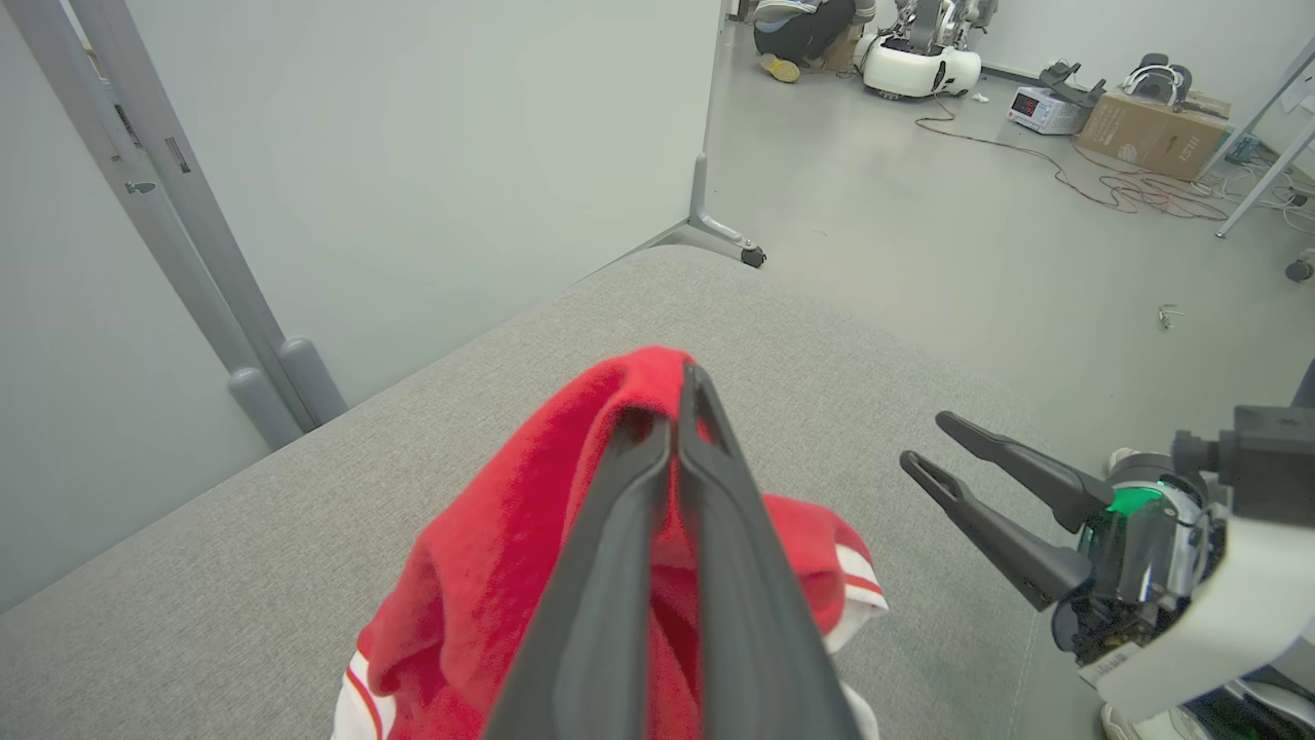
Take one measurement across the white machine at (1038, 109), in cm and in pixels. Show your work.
Physical size ~ 30.5 cm
Edges: (1014, 98), (1081, 128)
Size in the image = sqrt((1081 - 1014)**2 + (128 - 98)**2) = 73 px
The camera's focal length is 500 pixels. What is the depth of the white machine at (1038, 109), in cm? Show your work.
Depth = focal length * physical size / size in the image = 500 * 30.5 / 73 = 208.9 cm
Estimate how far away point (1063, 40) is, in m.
2.265
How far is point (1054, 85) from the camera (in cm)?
216.1
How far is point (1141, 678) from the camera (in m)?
0.169
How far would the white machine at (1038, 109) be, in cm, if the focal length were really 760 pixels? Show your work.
Depth = focal length * physical size / size in the image = 760 * 30.5 / 73 = 317.5 cm
